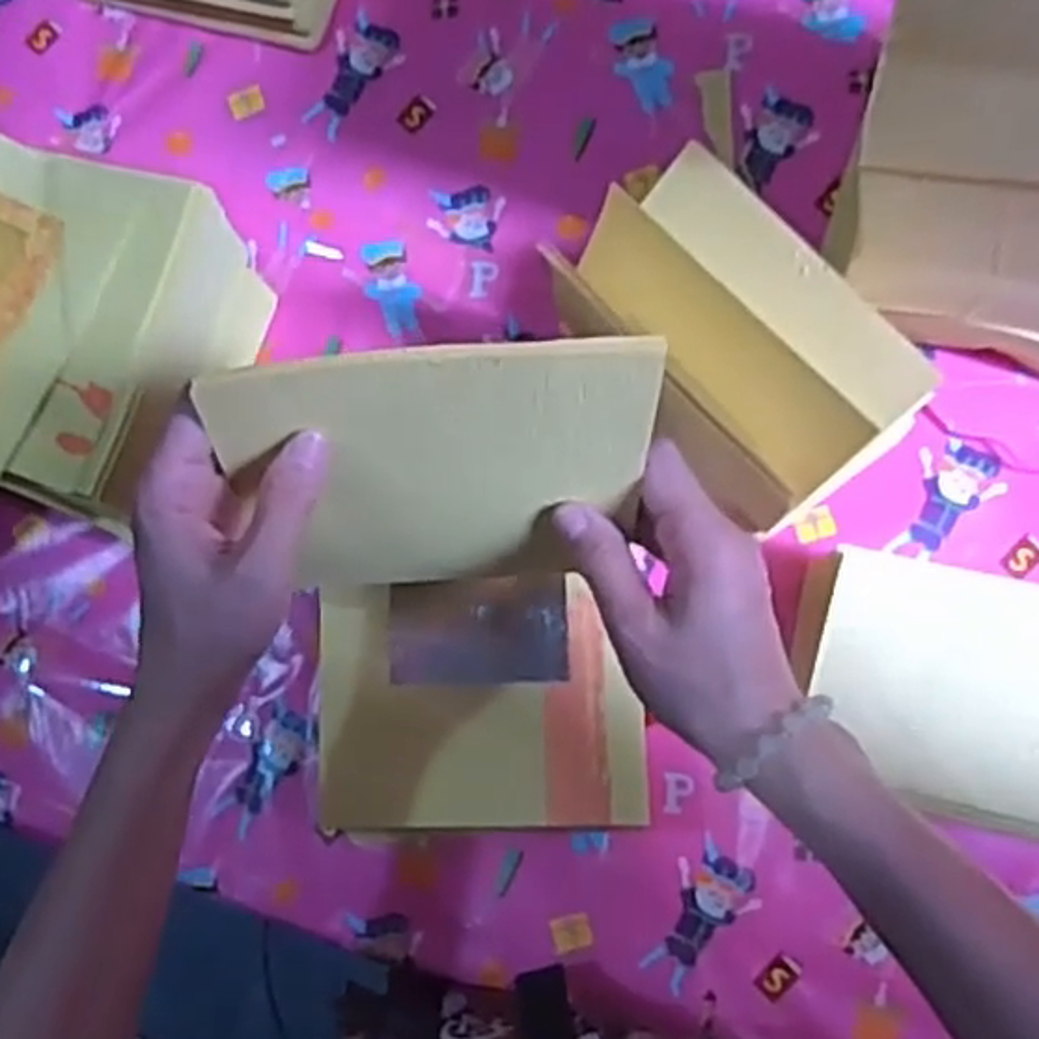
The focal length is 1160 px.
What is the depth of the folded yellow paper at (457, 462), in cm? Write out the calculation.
Opposite edges: (191, 405), (666, 360)
Real size: about 18.6 cm
Apparent size = sqrt((666 - 191)^2 + (405 - 360)^2) = 477 px
Distance = focal length * real size / apparent size = 1160 * 18.6 / 477 = 45.2 cm
